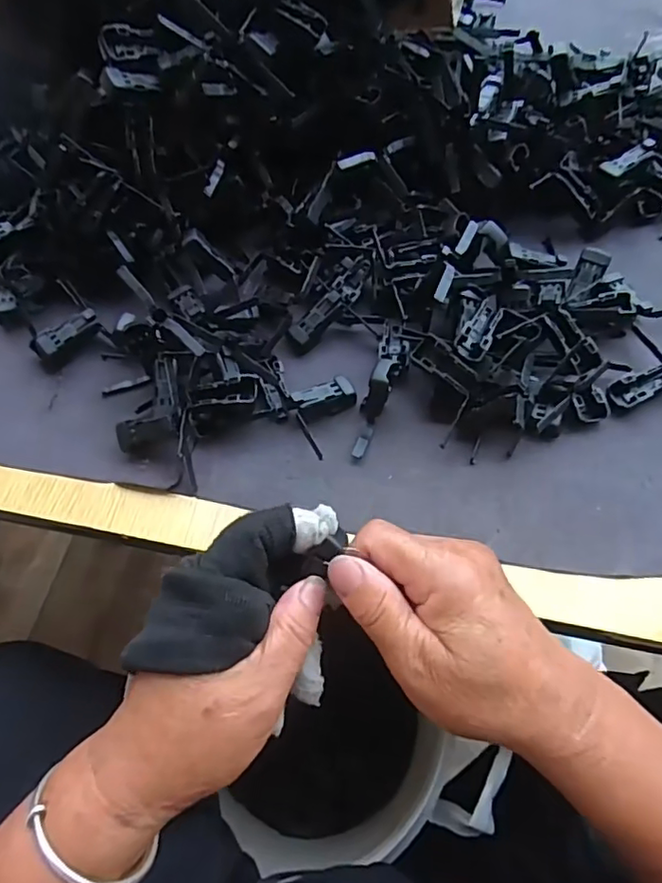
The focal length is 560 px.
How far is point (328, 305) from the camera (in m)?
0.41
